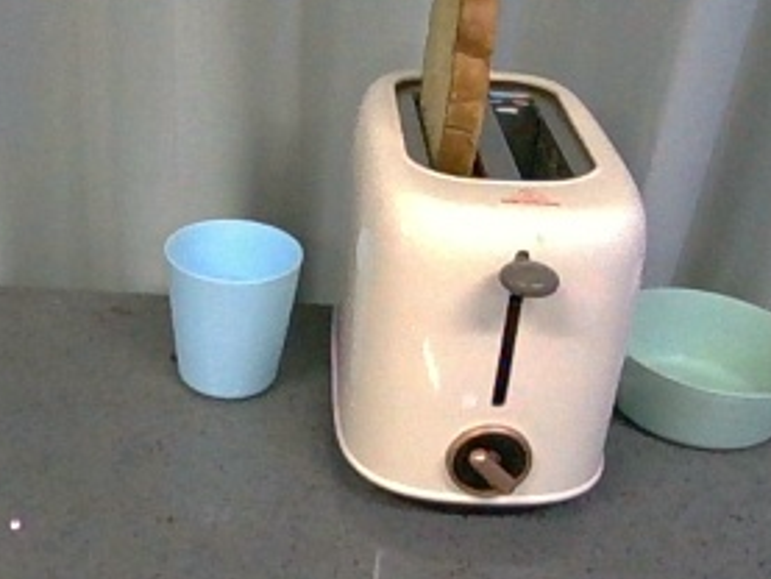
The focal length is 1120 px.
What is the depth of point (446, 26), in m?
0.538
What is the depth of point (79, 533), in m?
0.534
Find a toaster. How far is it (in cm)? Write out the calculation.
Location: (491, 282)
Edge pixels: (348, 274), (633, 305)
Span in pixels = sqrt((633 - 348)**2 + (305 - 274)**2) = 287 px
True span ~ 13.0 cm
Distance = focal length * true span / span in pixels = 1120 * 13.0 / 287 = 50.7 cm
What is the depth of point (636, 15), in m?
0.649
